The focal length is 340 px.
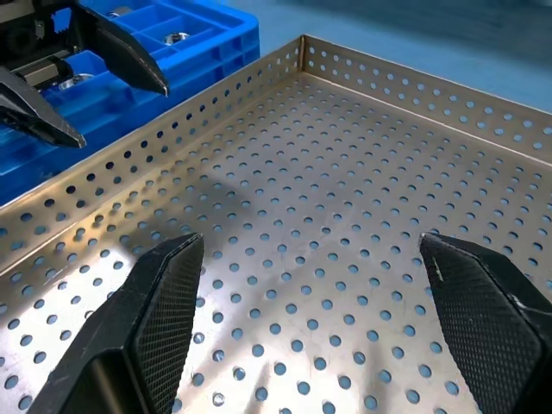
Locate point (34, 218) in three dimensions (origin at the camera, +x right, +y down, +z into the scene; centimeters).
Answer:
(-15.3, 0.7, 21.7)

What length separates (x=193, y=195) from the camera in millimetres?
260

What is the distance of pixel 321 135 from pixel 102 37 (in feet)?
0.608

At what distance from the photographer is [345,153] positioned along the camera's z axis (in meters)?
0.290

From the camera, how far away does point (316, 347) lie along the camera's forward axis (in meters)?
0.188

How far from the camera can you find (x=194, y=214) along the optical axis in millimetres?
248

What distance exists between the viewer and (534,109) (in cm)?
26.7

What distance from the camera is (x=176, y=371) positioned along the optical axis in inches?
3.00

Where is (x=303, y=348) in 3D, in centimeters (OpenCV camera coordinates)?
(1.8, 7.8, 18.7)

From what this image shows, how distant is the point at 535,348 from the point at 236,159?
24.8 centimetres

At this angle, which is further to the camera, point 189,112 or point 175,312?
point 189,112

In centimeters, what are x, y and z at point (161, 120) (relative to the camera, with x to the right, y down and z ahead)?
(-8.5, -6.8, 26.2)

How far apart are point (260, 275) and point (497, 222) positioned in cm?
17.2

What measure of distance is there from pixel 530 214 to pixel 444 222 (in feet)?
0.216

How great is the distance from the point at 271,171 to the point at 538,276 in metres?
0.195

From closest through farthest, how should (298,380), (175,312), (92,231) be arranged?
(175,312)
(298,380)
(92,231)

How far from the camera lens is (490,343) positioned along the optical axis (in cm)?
6.8

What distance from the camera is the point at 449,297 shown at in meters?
0.085

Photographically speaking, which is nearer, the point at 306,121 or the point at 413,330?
the point at 413,330

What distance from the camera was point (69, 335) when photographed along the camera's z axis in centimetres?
19.2

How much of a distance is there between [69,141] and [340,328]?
0.173 metres

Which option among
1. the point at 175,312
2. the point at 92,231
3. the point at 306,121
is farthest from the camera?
the point at 306,121
